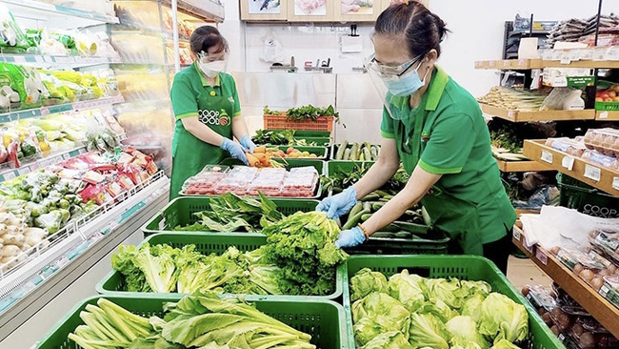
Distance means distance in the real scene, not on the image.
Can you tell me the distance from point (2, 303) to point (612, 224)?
3.07 m

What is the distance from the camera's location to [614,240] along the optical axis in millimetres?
2289

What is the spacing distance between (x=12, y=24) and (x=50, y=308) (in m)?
1.64

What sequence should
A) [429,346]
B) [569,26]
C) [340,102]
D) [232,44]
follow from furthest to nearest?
[232,44]
[340,102]
[569,26]
[429,346]

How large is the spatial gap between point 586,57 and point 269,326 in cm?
374

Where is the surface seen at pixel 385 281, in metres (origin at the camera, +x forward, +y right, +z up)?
(1.72, 0.28, -0.40)

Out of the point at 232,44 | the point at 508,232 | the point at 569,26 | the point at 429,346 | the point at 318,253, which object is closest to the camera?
the point at 429,346

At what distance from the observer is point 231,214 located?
92.7 inches

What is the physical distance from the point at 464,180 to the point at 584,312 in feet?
4.27

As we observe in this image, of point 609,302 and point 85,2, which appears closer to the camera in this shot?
point 609,302

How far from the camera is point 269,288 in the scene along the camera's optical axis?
1.66m

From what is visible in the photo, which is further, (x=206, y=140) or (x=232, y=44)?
(x=232, y=44)

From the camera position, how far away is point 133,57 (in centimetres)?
398

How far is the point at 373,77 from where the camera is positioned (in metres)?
2.13

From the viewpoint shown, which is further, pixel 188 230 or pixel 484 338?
pixel 188 230

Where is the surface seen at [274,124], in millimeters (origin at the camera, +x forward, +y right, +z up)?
(5176, -394, 566)

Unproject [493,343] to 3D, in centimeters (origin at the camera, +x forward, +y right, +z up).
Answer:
(142, 57, -53)

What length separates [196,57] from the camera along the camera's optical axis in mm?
3441

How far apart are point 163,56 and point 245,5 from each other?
12.0ft

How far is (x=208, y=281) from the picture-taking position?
1.67 meters

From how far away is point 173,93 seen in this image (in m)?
3.48

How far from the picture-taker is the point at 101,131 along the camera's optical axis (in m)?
3.71

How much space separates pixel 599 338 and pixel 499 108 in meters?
2.88
